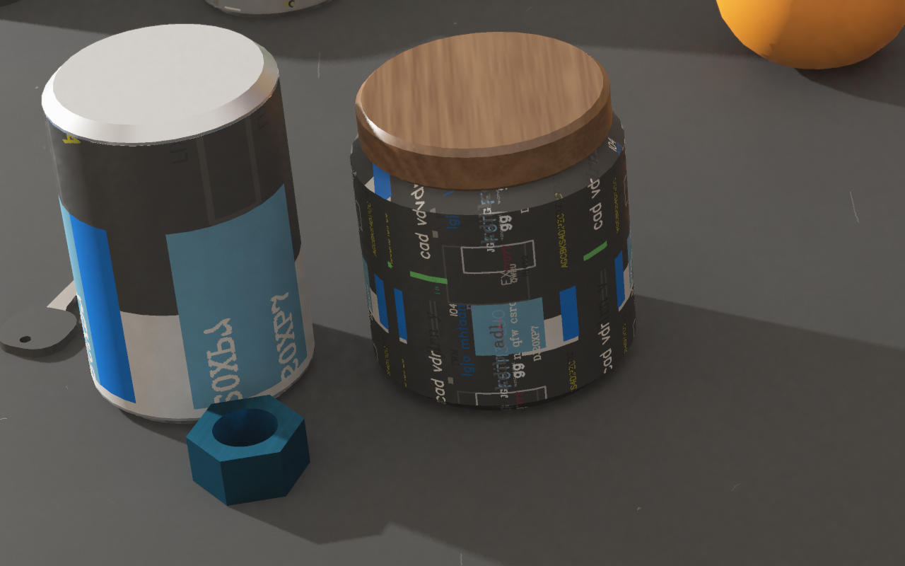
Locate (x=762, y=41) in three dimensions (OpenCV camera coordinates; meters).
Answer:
(0.115, -0.089, 1.068)

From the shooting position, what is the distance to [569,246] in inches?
34.92

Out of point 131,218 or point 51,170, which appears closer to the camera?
point 131,218

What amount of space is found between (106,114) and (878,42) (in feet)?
1.074

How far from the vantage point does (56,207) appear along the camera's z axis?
1053mm

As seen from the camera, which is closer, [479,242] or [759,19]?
[479,242]

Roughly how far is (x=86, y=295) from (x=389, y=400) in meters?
0.103

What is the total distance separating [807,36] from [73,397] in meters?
0.305

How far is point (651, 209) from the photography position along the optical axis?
39.99 inches

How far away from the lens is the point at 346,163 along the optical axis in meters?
1.062

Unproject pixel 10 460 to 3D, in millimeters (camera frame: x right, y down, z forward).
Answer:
(-141, 56, 918)

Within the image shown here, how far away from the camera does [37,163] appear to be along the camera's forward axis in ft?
3.551

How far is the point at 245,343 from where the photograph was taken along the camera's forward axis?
2.992ft

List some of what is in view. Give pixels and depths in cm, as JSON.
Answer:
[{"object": "jar", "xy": [493, 220], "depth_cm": 87.4}, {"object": "can", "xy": [180, 218], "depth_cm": 88.2}]

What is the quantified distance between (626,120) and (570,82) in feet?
0.579

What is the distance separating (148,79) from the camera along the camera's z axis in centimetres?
89.3

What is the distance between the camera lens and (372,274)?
35.95 inches
